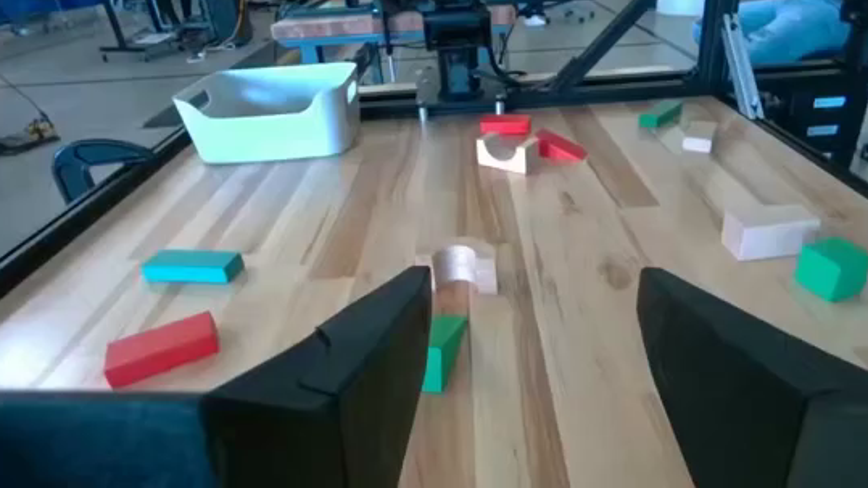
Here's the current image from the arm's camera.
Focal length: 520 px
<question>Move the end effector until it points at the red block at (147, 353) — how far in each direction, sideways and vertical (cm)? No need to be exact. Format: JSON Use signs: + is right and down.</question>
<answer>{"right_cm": -23, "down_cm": 14}</answer>
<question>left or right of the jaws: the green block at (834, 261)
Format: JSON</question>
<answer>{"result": "right"}</answer>
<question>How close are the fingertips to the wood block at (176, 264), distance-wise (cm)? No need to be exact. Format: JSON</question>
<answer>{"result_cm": 40}</answer>
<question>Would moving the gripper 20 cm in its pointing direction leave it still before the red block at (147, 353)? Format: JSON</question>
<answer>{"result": false}</answer>
